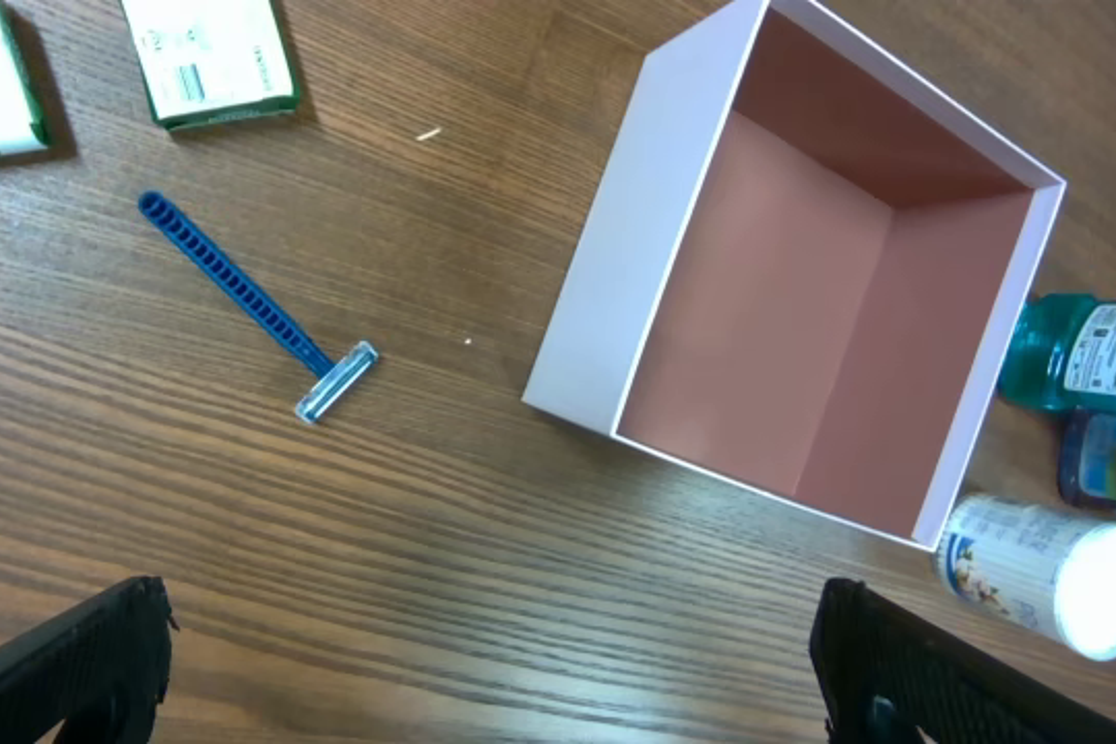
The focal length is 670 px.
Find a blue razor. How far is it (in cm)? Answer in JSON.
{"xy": [335, 375], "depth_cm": 29.7}
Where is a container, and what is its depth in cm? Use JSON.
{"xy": [1052, 569], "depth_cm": 37.7}
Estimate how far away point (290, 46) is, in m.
0.288
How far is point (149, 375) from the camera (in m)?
0.283
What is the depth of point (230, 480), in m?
0.297
